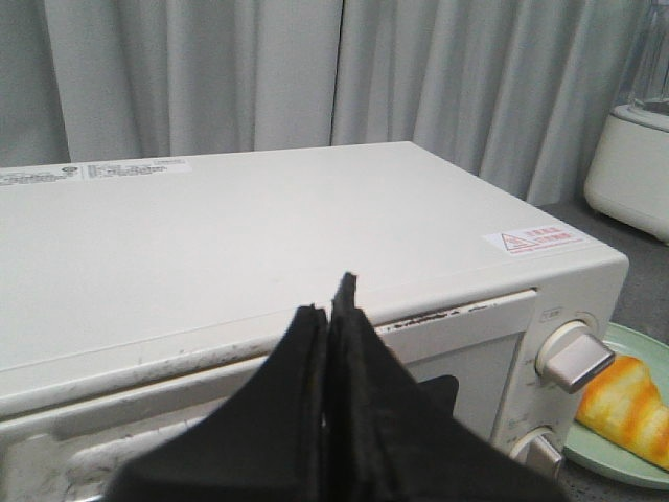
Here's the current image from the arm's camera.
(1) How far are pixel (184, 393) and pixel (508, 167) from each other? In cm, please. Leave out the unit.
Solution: 73.2
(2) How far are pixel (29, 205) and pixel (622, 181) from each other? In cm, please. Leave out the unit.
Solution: 77.8
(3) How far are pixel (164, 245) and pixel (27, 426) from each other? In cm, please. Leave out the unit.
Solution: 9.9
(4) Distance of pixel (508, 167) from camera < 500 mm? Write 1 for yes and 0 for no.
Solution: 0
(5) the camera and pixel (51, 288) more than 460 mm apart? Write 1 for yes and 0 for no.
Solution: 0
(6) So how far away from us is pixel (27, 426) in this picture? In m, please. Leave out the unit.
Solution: 0.147
